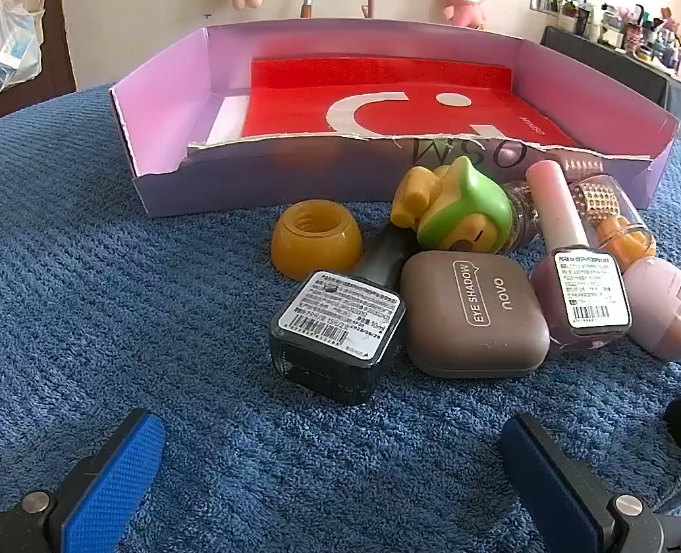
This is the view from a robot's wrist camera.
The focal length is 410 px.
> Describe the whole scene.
A blue textured cloth covers a surface holding a brown eye shadow case, two bottles with white labels, a yellow ring-shaped object and a green and yellow toy. Behind them is an open purple box with something red inside. Two blue-padded gripper fingers reach in from the bottom corners.
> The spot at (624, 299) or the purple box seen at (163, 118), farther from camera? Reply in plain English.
Probably the purple box seen at (163, 118).
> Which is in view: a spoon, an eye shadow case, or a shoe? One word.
Case
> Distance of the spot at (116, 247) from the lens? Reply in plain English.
The camera is 16.8 cm from the spot at (116, 247).
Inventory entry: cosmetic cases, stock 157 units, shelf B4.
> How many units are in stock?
157 units
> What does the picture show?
Nail polish bottles, a brown eye shadow case and small toys lie on a blue cloth in front of an open purple box.
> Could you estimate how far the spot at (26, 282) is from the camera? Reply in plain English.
Estimated at 14.9 cm.
